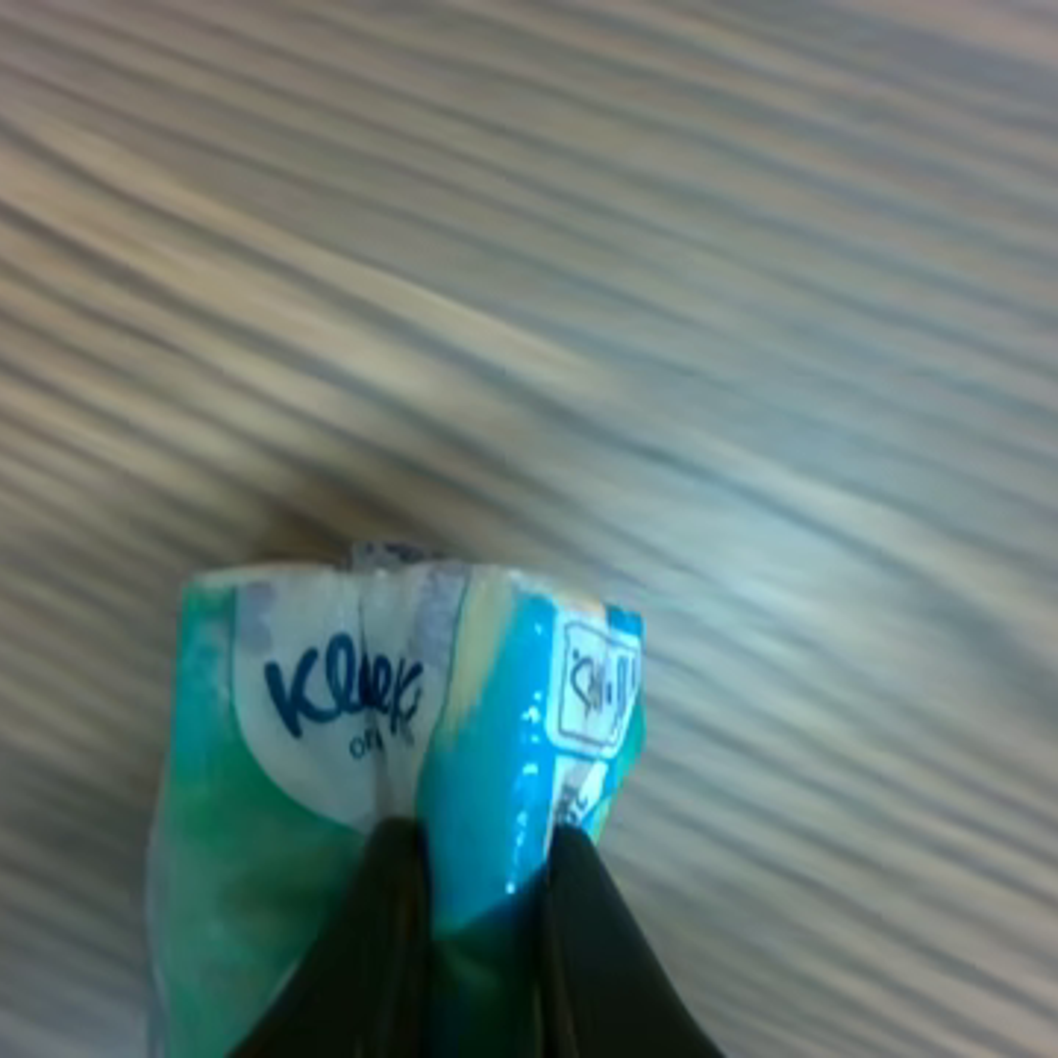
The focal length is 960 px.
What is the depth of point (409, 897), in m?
0.08
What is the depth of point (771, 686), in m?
0.12
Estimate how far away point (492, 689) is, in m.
0.08
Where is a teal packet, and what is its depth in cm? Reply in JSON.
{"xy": [409, 686], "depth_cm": 8.7}
